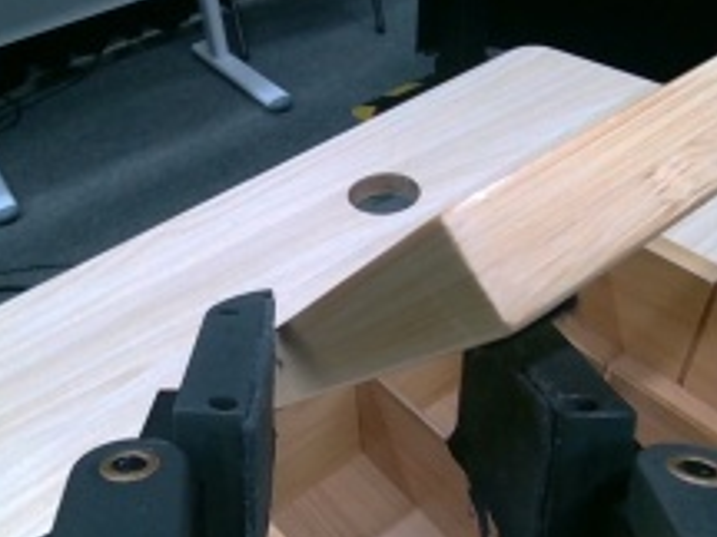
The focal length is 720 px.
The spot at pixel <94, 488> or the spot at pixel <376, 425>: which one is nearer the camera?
the spot at pixel <94, 488>
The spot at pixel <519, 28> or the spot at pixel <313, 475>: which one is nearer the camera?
the spot at pixel <313, 475>
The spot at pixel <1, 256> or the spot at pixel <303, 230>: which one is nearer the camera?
the spot at pixel <303, 230>
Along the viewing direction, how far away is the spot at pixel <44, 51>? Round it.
89 inches
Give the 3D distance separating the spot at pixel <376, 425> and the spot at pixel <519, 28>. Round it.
58 inches
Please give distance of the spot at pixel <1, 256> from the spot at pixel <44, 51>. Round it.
38 inches
